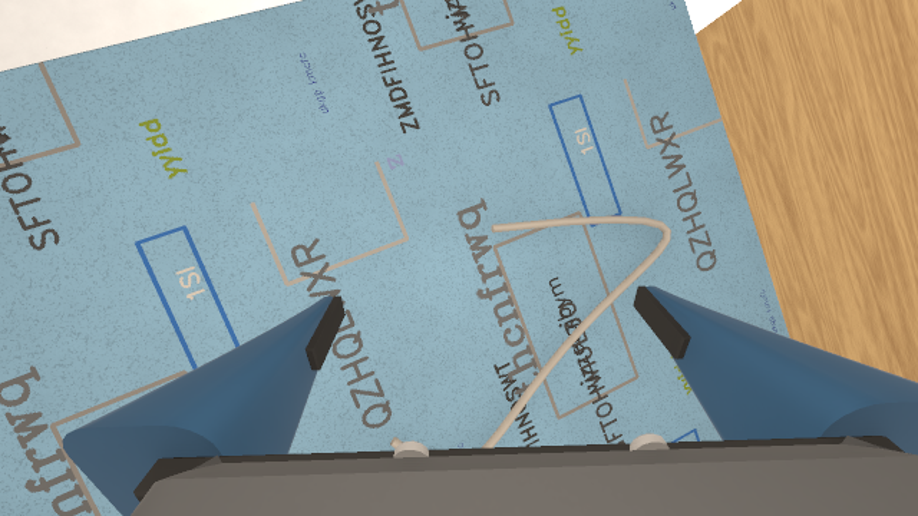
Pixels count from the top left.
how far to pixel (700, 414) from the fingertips About 21.9 cm from pixel (700, 414).
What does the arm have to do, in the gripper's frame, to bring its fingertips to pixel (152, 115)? 16.0 cm to the left, 4.7 cm up and 9.4 cm forward to get there.
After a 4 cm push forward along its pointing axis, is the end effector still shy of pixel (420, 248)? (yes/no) Yes.
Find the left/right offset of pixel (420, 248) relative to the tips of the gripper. From here, 3.0 cm to the left.
